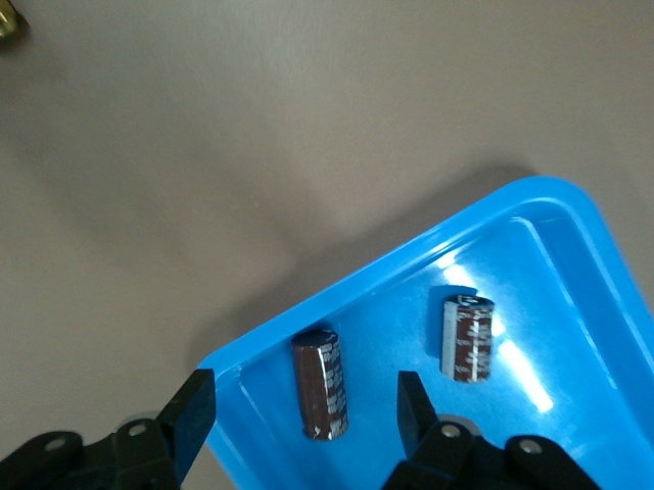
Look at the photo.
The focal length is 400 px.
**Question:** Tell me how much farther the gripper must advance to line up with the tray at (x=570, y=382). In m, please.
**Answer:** 0.089

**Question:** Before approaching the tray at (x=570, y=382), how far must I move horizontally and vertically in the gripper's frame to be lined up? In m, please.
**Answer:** 0.167 to the right / 0.032 down

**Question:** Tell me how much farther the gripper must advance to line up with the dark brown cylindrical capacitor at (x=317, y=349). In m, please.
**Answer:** 0.062

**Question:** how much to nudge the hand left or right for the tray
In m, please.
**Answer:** 0.167 to the right

